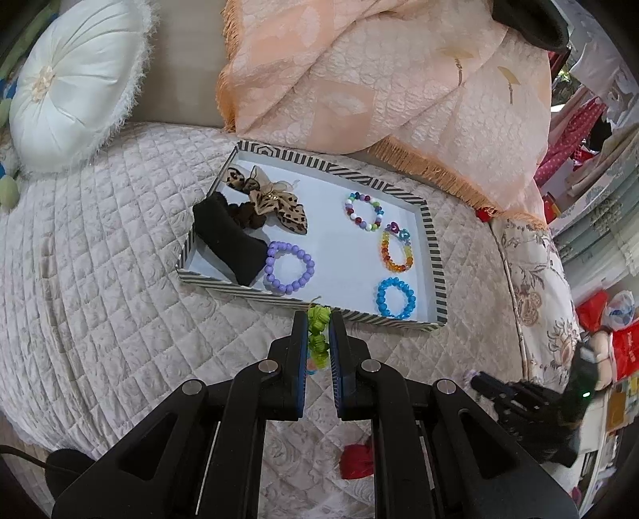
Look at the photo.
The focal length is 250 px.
<question>Is the peach fringed blanket at (380, 80) further back in the scene than the black pouch at (228, 238)? Return a boolean.</question>
<answer>True</answer>
<question>Measure how far the black pouch at (228, 238) and the striped-rim tray at (433, 240) are from each other. [centimetres]</question>
<answer>29.9cm</answer>
<question>Who's farther from the camera here, point (224, 307) or the striped-rim tray at (433, 240)?</question>
<answer>The striped-rim tray at (433, 240)</answer>
<question>Point (143, 262) to the peach fringed blanket at (380, 80), how far? [centimetres]</question>
<answer>43.8cm</answer>
